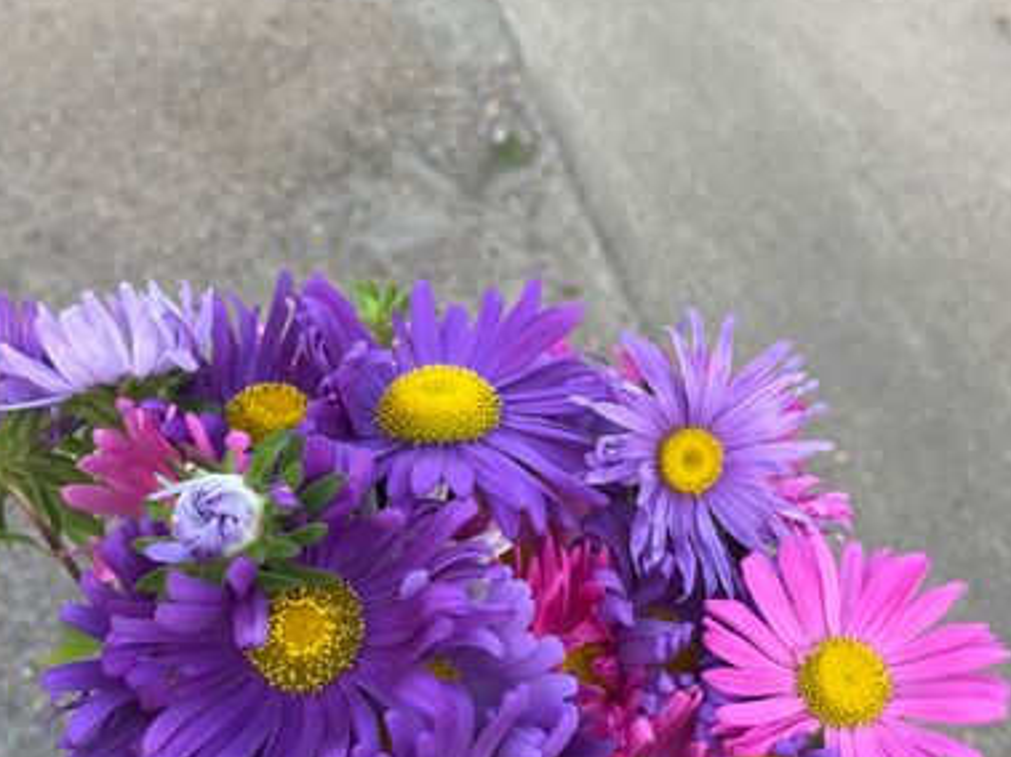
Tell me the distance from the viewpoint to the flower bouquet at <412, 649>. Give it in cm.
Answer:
About 47.0 centimeters
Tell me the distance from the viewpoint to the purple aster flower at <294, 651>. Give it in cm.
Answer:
About 47.2 centimeters
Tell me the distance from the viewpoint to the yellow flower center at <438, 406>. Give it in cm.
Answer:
About 50.8 centimeters
